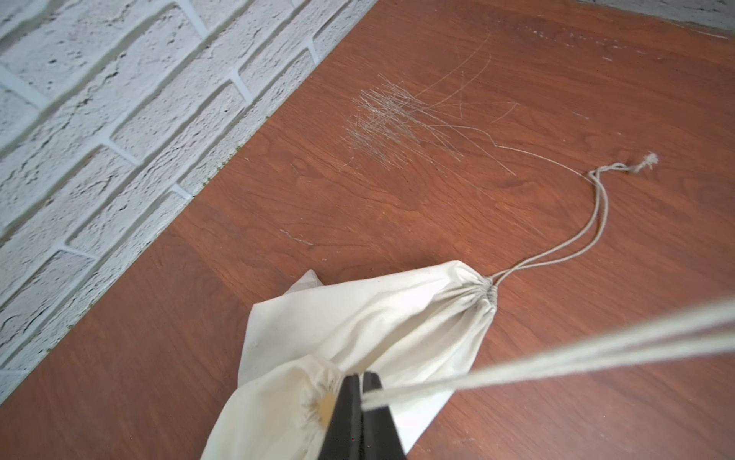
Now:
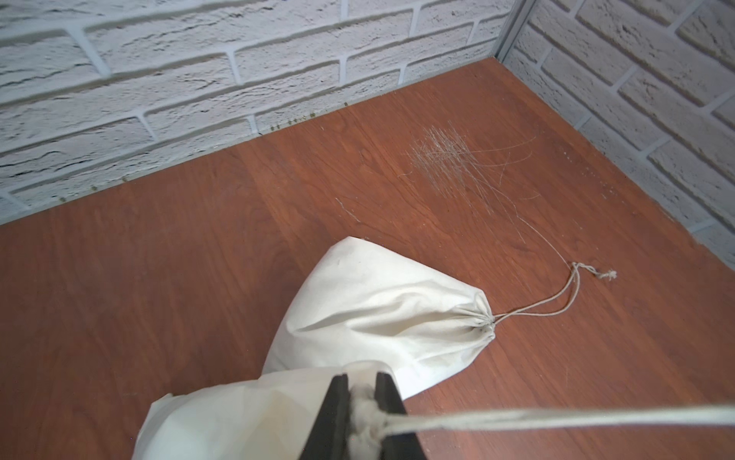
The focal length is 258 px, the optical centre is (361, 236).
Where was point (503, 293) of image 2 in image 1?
[505, 253]
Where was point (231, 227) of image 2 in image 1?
[187, 314]
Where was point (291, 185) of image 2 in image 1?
[232, 239]
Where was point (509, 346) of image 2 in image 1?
[534, 319]
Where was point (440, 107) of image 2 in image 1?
[364, 63]
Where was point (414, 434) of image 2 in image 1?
on the gripper
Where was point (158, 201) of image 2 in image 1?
[117, 316]
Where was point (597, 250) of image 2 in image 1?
[620, 136]
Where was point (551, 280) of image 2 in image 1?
[566, 207]
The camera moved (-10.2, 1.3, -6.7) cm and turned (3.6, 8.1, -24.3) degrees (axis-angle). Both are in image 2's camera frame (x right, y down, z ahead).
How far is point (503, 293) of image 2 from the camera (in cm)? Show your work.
Same point in image 1: (505, 253)
Lens distortion: small
Without the rotation = (505, 253) rotated by (-3.6, -8.1, 24.3) degrees = (441, 315)
Shift in x = 441 − 503 = -62 px
Pixels from centre = 441 − 361 = 80 px
Depth = (focal length × move right − pixels from centre × move ahead) ÷ shift = (258 × (-10.2) − 80 × (-6.7)) ÷ (-62) = (-2631.6 − (-536)) ÷ (-62) = -2095.6 ÷ (-62) = 33.8 cm
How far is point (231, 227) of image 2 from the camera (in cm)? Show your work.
Same point in image 1: (187, 314)
Lens distortion: small
Without the rotation = (187, 314) rotated by (-3.6, -8.1, 24.3) degrees = (102, 244)
Shift in x = 102 − 231 = -129 px
Pixels from centre = 102 − 361 = -259 px
Depth = (focal length × move right − pixels from centre × move ahead) ÷ shift = (258 × (-10.2) − (-259) × (-6.7)) ÷ (-129) = (-2631.6 − 1735.3) ÷ (-129) = -4366.9 ÷ (-129) = 33.9 cm
